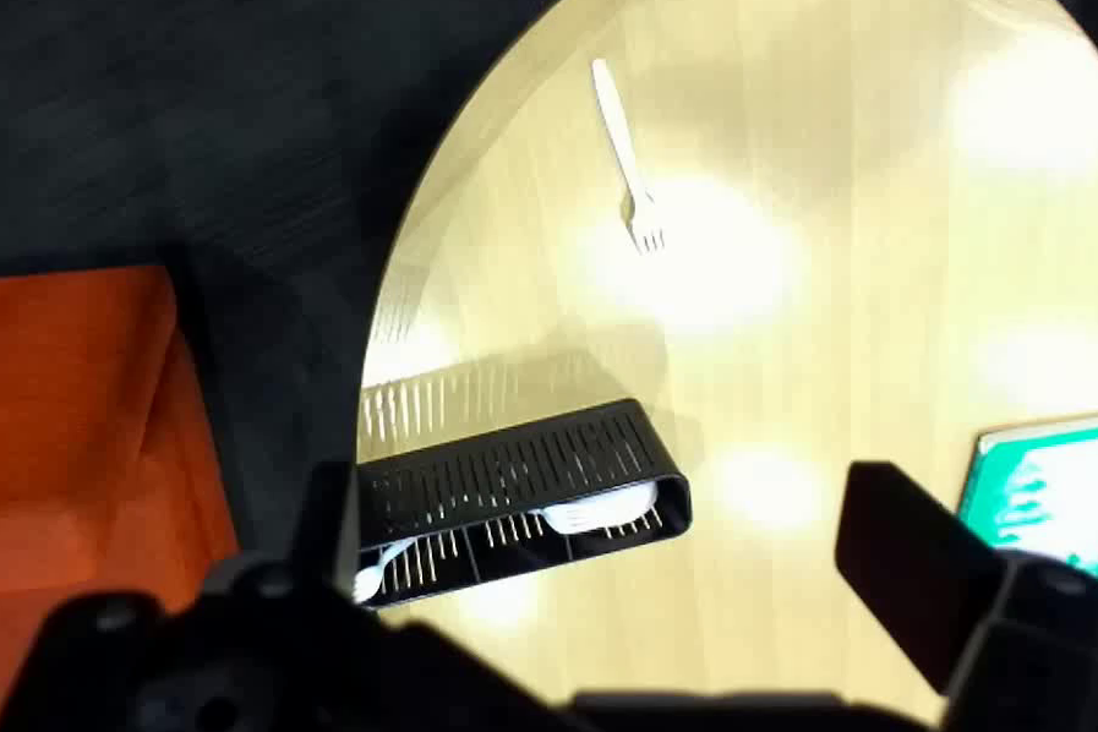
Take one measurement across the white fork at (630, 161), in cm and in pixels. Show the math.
Real span ≈ 13.8 cm
Endpoints: (605, 61), (653, 251)
Apparent span = √((653 − 605)² + (251 − 61)²) = 196 px
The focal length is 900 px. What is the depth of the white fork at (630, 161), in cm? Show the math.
Distance = focal length × real span / apparent span = 900 × 13.8 / 196 = 63.4 cm
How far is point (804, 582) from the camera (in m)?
0.87
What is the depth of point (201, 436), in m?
1.13
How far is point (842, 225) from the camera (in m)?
0.67
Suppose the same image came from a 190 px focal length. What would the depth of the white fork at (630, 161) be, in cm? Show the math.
Distance = focal length × real span / apparent span = 190 × 13.8 / 196 = 13.4 cm
